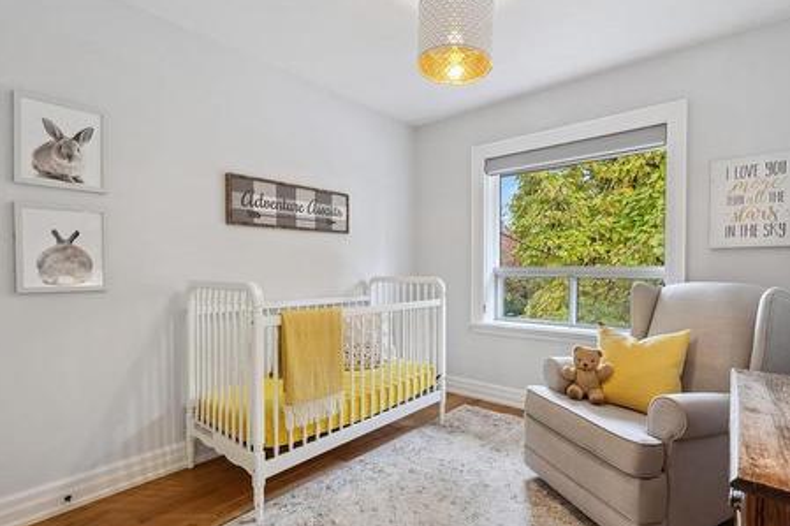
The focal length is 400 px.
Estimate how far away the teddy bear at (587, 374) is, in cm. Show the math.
Endpoints: (591, 346), (591, 403)
Real size ≈ 25.5 cm
Apparent size = 403 − 346 = 57 px
Depth = focal length × real size ÷ apparent size = 400 × 25.5 ÷ 57 = 178.9 cm
